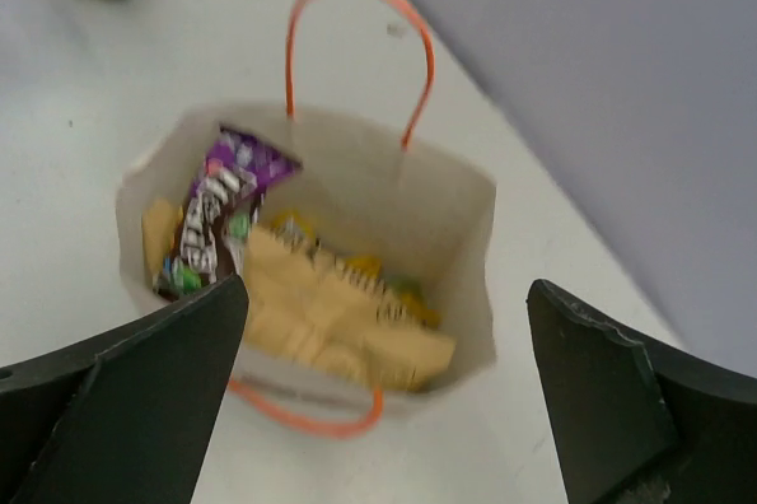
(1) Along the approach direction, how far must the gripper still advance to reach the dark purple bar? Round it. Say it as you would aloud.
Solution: eleven centimetres
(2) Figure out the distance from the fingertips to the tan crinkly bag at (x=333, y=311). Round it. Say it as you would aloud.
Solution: seventeen centimetres
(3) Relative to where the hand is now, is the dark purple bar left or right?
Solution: left
